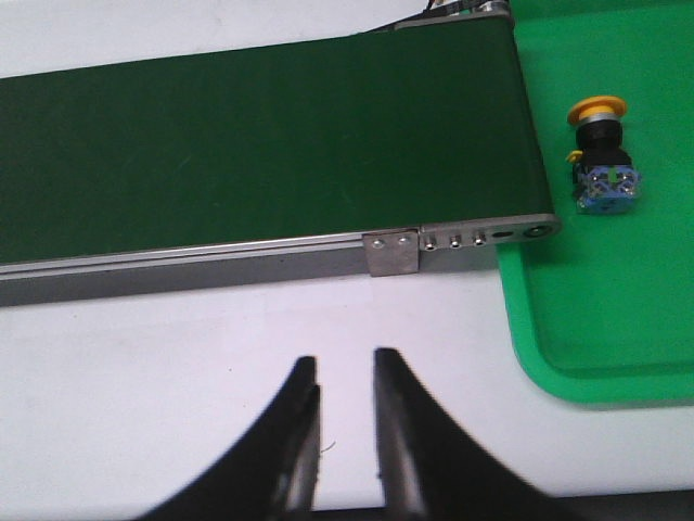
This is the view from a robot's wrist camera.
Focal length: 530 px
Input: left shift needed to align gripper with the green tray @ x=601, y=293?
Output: Nope.
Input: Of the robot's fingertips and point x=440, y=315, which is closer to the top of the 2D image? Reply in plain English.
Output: Point x=440, y=315 is nearer the top of the 2D image than the robot's fingertips.
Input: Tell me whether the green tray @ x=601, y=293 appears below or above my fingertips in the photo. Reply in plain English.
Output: In the photo, the green tray @ x=601, y=293 is above the fingertips.
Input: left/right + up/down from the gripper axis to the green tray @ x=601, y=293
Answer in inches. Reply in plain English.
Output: To line the gripper up with the green tray @ x=601, y=293 in its own frame, it should move 6.3 inches to the right and 3.1 inches down.
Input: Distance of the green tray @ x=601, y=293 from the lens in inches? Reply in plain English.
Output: The camera is 13.6 inches from the green tray @ x=601, y=293.
